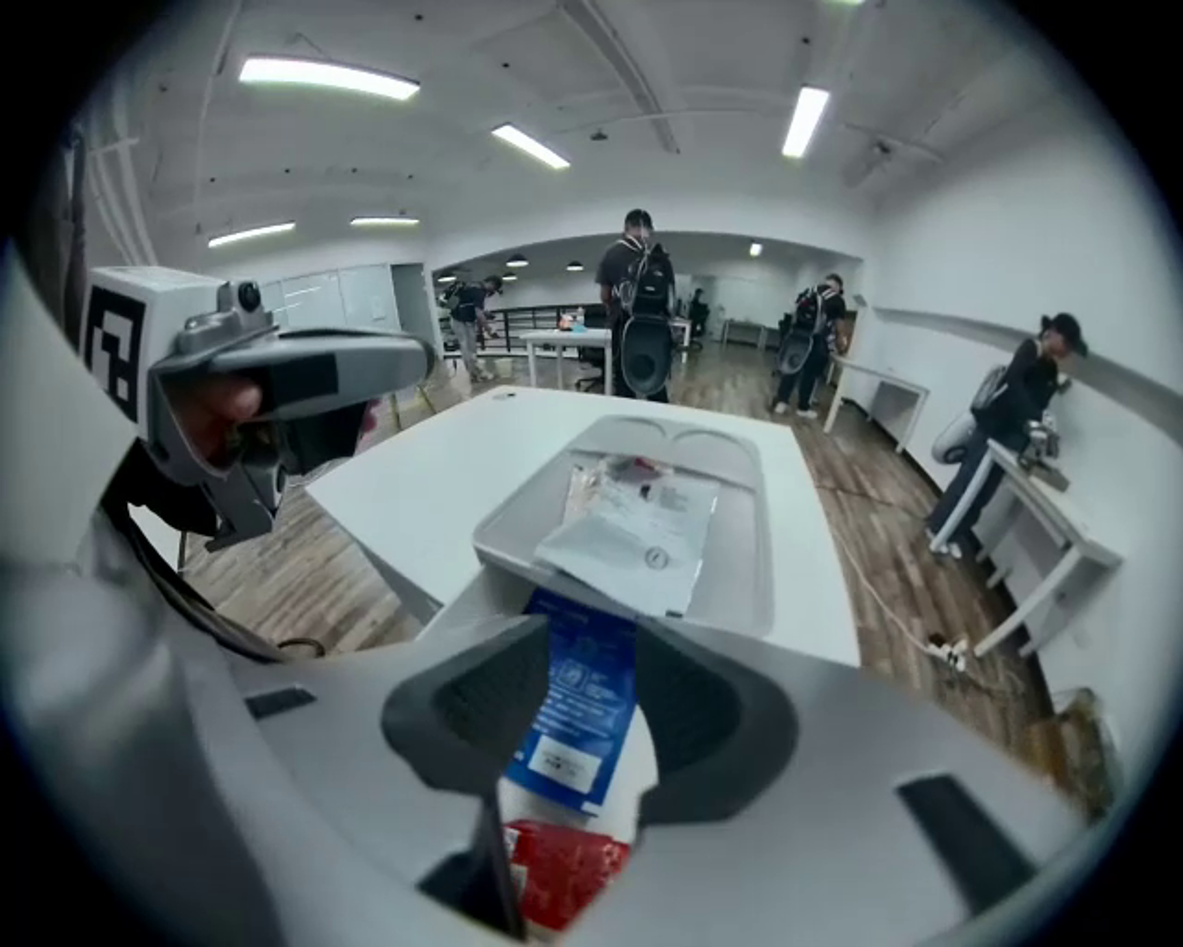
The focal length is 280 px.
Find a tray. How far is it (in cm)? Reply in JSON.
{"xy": [740, 553], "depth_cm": 16.8}
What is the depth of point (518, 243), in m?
3.84
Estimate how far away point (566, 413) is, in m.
0.61
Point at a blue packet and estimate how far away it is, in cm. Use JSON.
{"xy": [581, 696], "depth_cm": 15.1}
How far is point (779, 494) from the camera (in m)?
0.35
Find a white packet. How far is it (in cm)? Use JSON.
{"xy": [636, 539], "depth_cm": 16.6}
